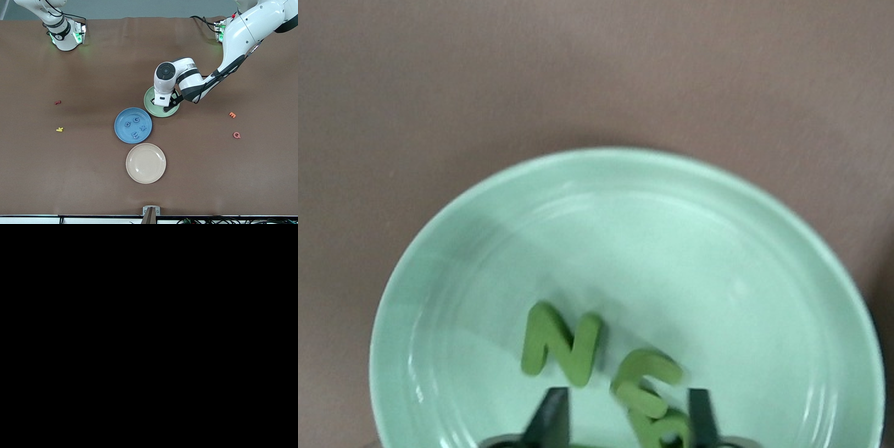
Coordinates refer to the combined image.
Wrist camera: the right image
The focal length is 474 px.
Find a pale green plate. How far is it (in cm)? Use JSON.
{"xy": [724, 261], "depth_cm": 18.6}
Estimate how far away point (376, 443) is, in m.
0.226
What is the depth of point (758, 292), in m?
0.187
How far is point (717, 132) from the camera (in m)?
0.181
